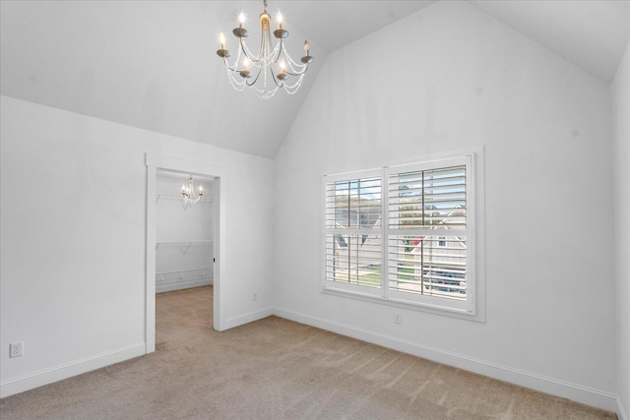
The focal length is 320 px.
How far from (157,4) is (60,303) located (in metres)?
2.92

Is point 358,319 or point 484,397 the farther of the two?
point 358,319

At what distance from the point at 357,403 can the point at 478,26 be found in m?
3.72

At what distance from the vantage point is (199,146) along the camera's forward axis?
4184 mm

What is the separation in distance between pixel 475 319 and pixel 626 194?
1.62 m

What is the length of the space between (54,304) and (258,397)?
211 cm

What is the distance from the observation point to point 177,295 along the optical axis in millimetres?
6688

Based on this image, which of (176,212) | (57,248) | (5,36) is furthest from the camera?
(176,212)

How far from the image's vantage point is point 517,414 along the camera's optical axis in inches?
95.8

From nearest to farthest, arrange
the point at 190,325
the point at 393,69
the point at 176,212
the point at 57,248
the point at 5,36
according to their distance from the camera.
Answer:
the point at 5,36
the point at 57,248
the point at 393,69
the point at 190,325
the point at 176,212

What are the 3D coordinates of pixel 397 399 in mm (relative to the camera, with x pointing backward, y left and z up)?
(-2641, -689, -1592)

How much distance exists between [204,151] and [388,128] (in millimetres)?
2426

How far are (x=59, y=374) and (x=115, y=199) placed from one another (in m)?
1.73

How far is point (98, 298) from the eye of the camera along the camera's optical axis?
10.6ft

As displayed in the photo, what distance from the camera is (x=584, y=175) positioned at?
2.62 meters

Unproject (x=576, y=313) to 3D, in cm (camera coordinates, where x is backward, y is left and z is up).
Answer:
(-262, -218, -86)

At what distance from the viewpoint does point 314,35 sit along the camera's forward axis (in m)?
4.05

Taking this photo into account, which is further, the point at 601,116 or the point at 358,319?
the point at 358,319

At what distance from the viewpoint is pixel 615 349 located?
2.46 meters

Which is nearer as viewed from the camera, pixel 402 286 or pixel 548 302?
pixel 548 302

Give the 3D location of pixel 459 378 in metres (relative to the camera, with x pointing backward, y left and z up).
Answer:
(-2.99, -1.37, -1.60)

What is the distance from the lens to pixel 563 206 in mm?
2697

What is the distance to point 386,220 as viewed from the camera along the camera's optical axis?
12.4 ft
